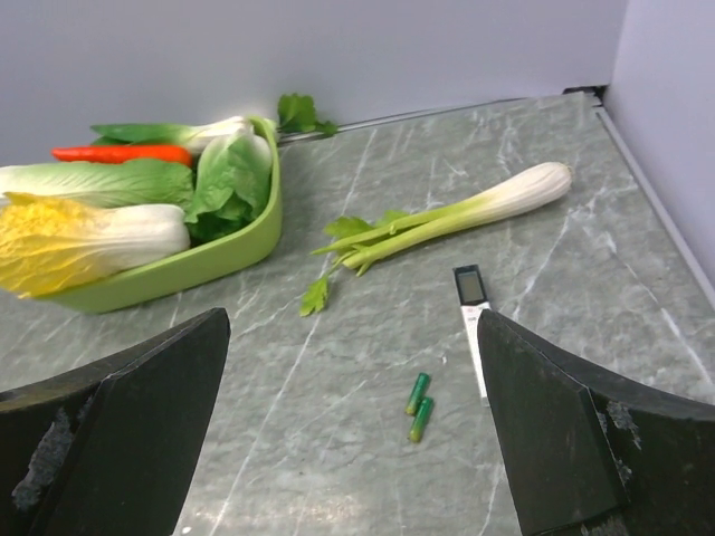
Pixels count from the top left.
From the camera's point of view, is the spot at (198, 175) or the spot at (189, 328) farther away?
The spot at (198, 175).
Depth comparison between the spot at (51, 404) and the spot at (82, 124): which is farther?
The spot at (82, 124).
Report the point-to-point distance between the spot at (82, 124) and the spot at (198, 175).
37.9 cm.
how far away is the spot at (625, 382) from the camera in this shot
8.6 cm.
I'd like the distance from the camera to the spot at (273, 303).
54.6 cm.
